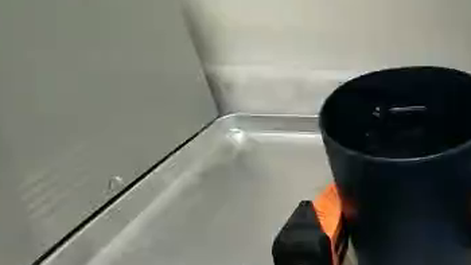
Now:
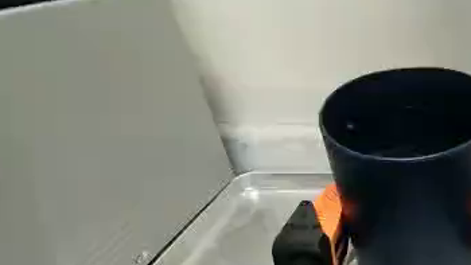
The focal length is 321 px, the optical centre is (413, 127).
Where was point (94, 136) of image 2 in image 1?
[61, 44]
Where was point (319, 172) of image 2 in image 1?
[309, 116]
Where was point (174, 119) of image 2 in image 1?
[151, 42]
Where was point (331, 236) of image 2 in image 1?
on the gripper
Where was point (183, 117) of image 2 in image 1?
[162, 43]
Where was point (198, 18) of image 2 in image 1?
out of view
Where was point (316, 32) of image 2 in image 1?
out of view
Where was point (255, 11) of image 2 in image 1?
out of view
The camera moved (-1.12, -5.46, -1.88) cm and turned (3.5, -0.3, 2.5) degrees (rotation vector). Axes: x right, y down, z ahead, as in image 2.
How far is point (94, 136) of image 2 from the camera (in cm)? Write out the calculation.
In image 1: (61, 44)
Lens distortion: too large to triangulate
Depth by eye ≈ 31.7 cm
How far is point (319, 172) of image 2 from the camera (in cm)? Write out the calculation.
In image 1: (309, 116)
Lens distortion: small
Without the rotation = (309, 116) rotated by (-3.5, 0.3, -2.5) degrees = (311, 140)
Disparity in y = 140 − 172 = -32 px
Pixels from centre = 140 − 127 = 13 px
Depth = (focal length × move down − pixels from centre × move ahead) / disparity = (321 × (-5.46) − 13 × (-1.88)) / (-32) = (-1752.66 − (-24.44)) / (-32) = -1728.22 / (-32) = 54.0 cm
